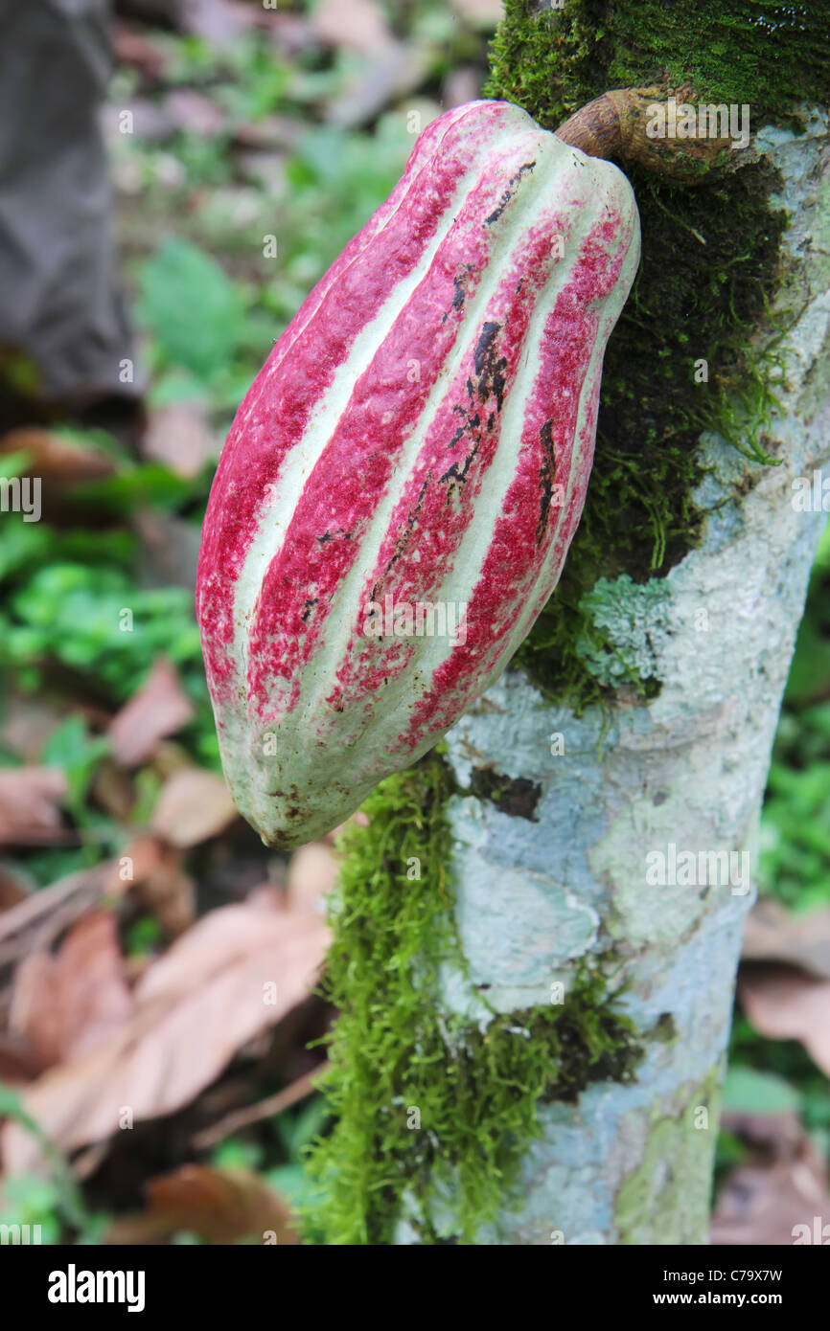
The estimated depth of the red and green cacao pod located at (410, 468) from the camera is 383 millimetres.
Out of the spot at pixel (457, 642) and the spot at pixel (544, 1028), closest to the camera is the spot at pixel (457, 642).
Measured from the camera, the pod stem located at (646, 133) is 396 millimetres away.
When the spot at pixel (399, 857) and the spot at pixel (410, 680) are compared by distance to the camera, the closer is the spot at pixel (410, 680).
